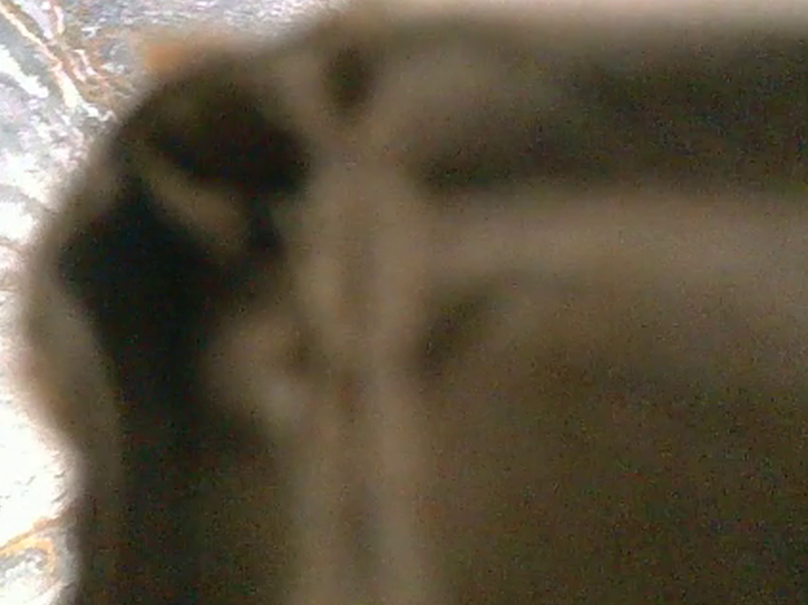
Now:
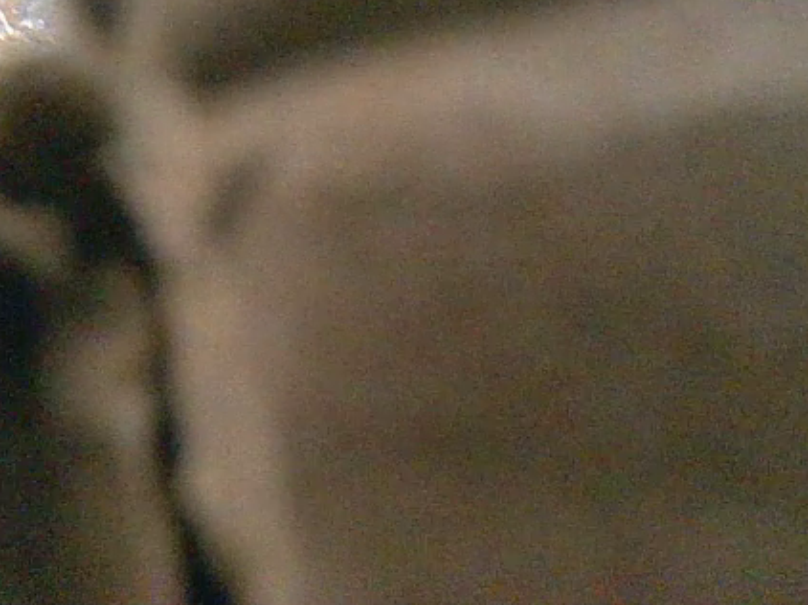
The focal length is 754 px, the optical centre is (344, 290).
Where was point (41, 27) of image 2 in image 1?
[120, 72]
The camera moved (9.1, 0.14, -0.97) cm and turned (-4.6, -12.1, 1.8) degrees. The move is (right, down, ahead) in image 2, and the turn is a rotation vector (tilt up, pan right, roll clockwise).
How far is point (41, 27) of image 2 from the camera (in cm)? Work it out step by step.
Match in image 1: (120, 72)
Lens distortion: small
Corrected for the turn = (120, 72) rotated by (4.6, 12.1, -1.8) degrees = (274, 19)
Shift in x = 274 − 41 = 233 px
Pixels from centre = 274 − 344 = -70 px
Depth = (focal length × move right − pixels from centre × move ahead) / shift = (754 × 9.1 − (-70) × (-0.97)) / 233 = (6861.4 − 67.9) / 233 = 6793.5 / 233 = 29.2 cm
